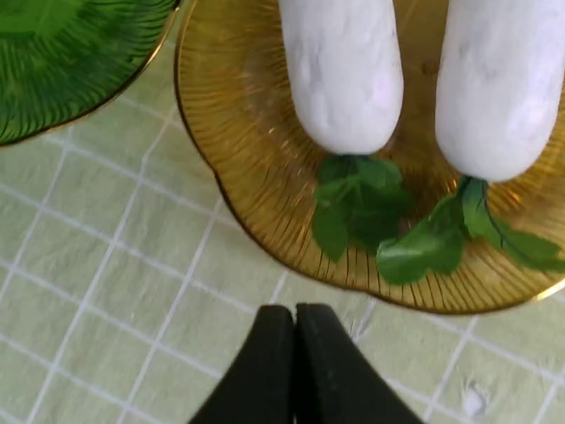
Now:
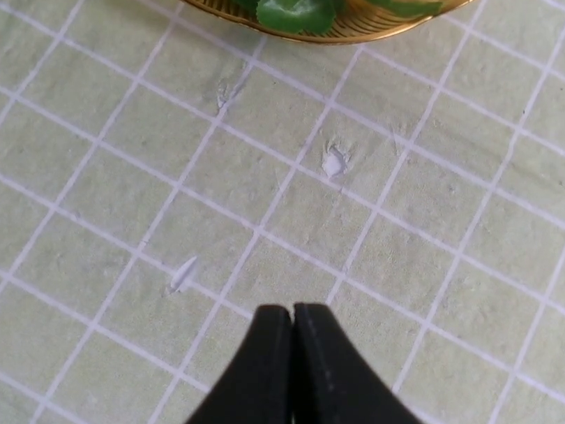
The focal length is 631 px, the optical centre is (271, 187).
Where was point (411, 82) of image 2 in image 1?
[558, 306]
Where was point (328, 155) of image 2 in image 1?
[467, 393]
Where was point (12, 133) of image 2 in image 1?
[157, 379]
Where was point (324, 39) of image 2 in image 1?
[454, 297]
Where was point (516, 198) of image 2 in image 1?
out of view
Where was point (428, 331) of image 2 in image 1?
out of view
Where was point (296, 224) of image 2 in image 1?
out of view
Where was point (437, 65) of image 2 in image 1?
out of view
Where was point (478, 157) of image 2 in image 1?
out of view
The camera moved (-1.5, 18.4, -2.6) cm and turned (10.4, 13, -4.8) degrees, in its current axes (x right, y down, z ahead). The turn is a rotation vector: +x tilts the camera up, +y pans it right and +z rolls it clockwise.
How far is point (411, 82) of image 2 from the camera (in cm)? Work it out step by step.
In image 1: (558, 306)
Lens distortion: small
With the camera's turn undone = (558, 306) rotated by (-10.4, -13, 4.8) degrees = (394, 435)
Parallax in y = 435 - 82 = 353 px
Pixels from centre = 435 - 187 = 248 px
Depth = (focal length * move down - pixels from centre * move ahead) / parallax = (631 * 18.4 - 248 * (-2.6)) / 353 = (11610.4 - (-644.8)) / 353 = 12255.2 / 353 = 34.7 cm
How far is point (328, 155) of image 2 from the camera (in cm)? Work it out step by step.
In image 1: (467, 393)
Lens distortion: small
With the camera's turn undone = (467, 393) rotated by (-10.4, -13, 4.8) degrees = (304, 528)
Parallax in y = 528 - 155 = 373 px
Pixels from centre = 528 - 187 = 341 px
Depth = (focal length * move down - pixels from centre * move ahead) / parallax = (631 * 18.4 - 341 * (-2.6)) / 373 = (11610.4 - (-886.6)) / 373 = 12497 / 373 = 33.5 cm
